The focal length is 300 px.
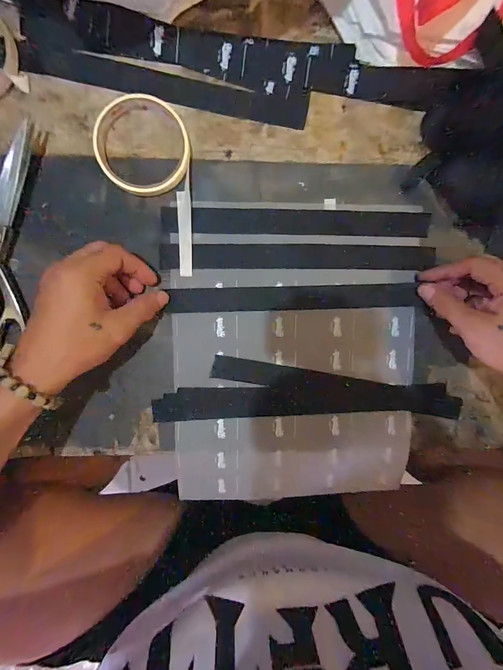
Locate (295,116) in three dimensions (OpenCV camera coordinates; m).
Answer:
(0.044, -0.217, 0.302)

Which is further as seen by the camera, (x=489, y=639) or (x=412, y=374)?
(x=412, y=374)

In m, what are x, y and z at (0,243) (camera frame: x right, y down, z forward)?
(-0.237, -0.087, 0.287)

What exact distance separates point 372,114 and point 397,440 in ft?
1.128

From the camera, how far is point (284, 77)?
29.5cm

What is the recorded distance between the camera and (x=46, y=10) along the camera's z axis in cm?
27.0

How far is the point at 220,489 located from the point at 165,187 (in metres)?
0.325

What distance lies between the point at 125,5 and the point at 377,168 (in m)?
0.273

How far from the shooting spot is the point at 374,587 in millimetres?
252

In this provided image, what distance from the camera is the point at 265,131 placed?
30.3 centimetres

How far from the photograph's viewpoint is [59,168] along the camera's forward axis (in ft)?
0.959

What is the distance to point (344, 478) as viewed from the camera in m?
0.348

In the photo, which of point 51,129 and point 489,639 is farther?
point 51,129

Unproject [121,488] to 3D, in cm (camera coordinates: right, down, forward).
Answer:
(-31.0, 36.6, 72.4)

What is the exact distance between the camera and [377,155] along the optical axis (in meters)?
0.310

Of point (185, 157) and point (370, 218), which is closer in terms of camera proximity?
point (185, 157)

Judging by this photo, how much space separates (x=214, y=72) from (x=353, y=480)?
1.481 feet

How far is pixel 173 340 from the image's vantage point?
318 millimetres

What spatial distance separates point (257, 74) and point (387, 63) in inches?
4.91

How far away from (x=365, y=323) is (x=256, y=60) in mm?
280

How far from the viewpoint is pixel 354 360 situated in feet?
1.083
